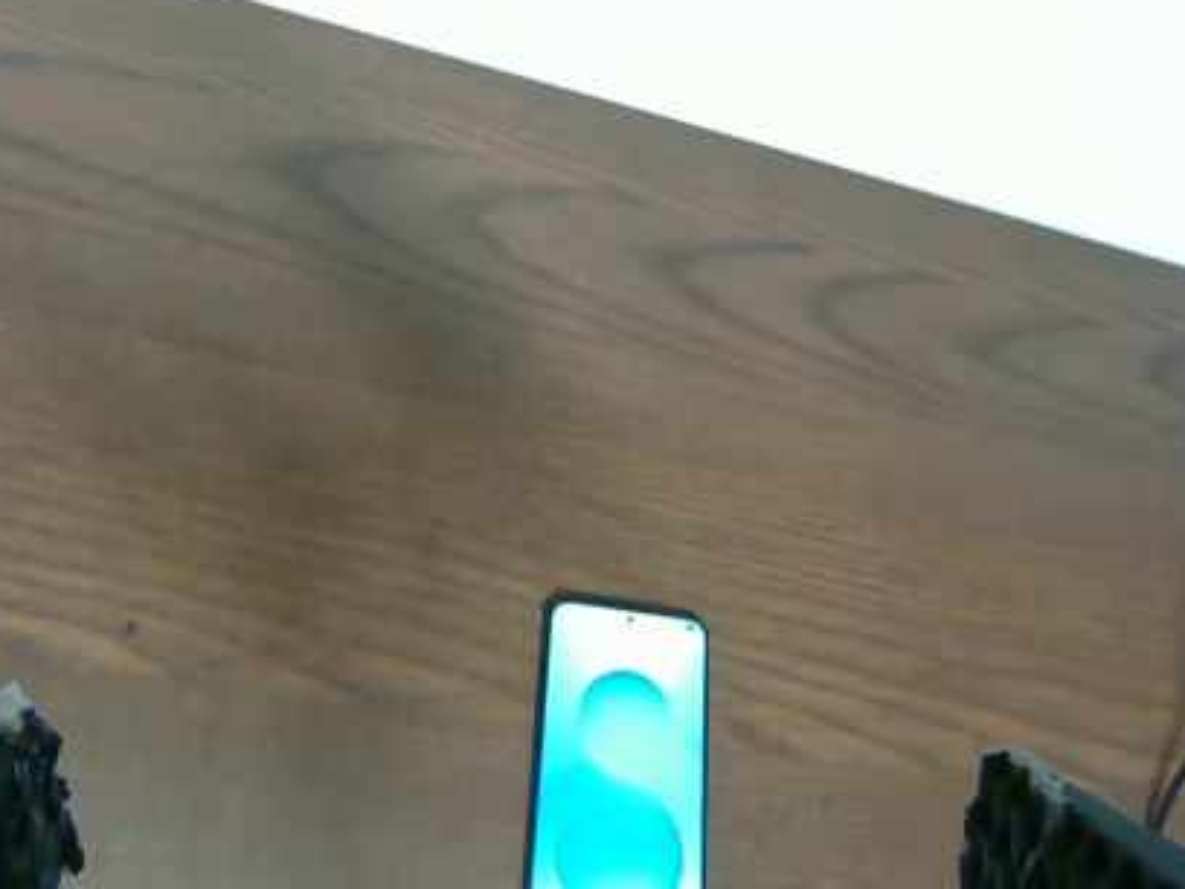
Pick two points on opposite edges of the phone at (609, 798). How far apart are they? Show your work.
True size ~ 7.5 cm
Edges: (532, 797), (703, 800)
Size in pixels = sqrt((703 - 532)**2 + (800 - 797)**2) = 171 px
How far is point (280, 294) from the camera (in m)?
0.44
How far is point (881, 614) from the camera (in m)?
0.47
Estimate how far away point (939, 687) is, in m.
0.46
